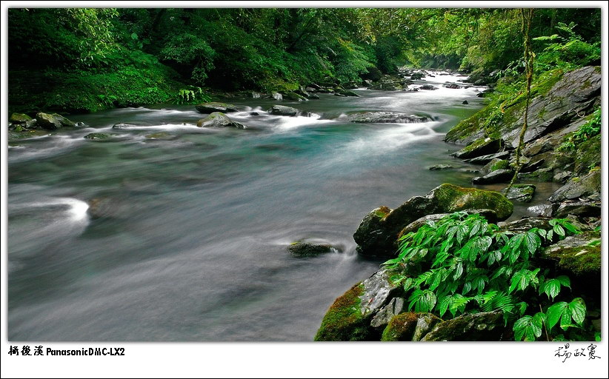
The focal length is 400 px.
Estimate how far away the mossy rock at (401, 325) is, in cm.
228.1
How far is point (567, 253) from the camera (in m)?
2.30
